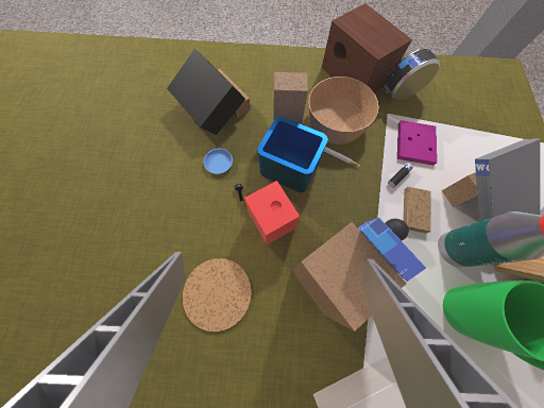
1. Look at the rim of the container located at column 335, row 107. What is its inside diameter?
12 cm
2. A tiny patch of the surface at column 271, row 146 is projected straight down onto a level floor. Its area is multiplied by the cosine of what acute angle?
87°
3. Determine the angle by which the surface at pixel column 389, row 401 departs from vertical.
90°
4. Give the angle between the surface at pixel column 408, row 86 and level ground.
90°
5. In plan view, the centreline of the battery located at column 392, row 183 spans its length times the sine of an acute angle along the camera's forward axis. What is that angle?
43°
